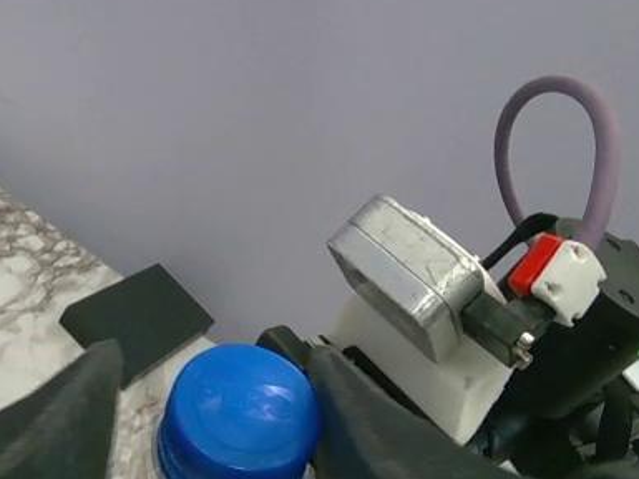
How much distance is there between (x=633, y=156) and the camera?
0.648m

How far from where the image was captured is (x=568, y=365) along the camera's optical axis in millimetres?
252

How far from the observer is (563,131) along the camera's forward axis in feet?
2.132

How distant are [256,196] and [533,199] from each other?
0.286m

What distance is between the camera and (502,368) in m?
0.209

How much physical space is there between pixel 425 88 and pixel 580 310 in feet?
1.606

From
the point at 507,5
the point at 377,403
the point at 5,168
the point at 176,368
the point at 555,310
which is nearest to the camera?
the point at 377,403

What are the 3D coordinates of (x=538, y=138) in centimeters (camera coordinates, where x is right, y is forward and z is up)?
(20.8, 65.6, 9.6)

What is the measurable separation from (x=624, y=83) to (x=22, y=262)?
612 millimetres

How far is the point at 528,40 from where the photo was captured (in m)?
0.622

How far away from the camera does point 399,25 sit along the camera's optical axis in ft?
2.072

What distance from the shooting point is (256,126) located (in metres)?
0.691

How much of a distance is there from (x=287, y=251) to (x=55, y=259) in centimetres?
26.1

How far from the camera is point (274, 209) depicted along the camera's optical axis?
72.5 centimetres

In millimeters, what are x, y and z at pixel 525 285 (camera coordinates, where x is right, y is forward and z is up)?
(57, 189, -13)

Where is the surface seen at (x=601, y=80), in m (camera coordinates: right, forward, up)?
(0.252, 0.626, 0.143)

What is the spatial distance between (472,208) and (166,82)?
345 mm

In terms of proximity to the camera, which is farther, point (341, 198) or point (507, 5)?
point (341, 198)

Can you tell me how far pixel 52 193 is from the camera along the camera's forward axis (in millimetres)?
763

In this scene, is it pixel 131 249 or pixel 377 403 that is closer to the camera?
pixel 377 403

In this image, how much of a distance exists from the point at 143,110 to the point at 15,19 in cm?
17.0

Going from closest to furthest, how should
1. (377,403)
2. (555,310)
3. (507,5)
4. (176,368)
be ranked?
(377,403) → (555,310) → (507,5) → (176,368)

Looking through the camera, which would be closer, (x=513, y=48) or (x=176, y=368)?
(x=513, y=48)
